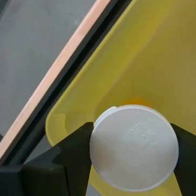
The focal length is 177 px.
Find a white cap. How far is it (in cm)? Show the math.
Location: (133, 148)
Opposite edges: (90, 148), (178, 148)
Size in the image = 178 − 90 = 88 px
Physical size ≈ 4.4 cm
Distance from the camera = focal length × physical size / size in the image = 177 × 4.4 / 88 = 8.9 cm
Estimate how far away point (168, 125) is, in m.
0.084
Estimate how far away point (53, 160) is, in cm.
6.2
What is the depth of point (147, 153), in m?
0.086
